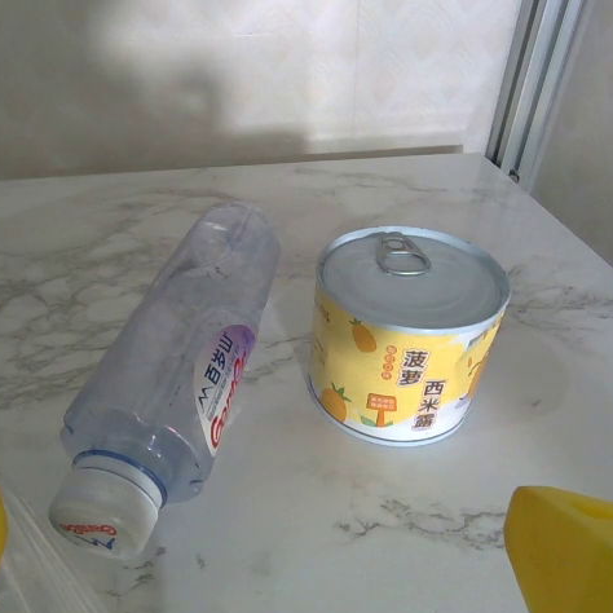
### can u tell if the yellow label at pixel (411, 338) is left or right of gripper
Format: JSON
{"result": "right"}

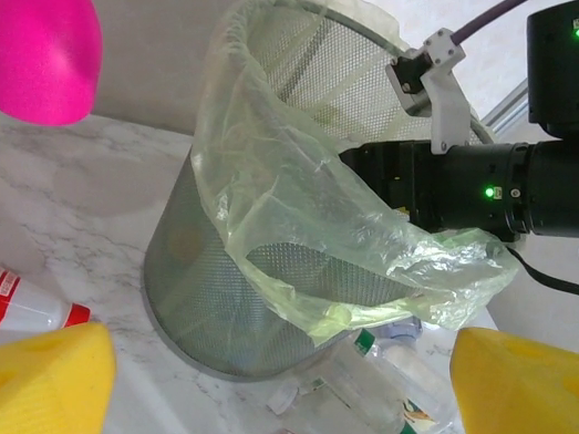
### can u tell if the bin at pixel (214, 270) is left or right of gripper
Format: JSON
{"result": "left"}

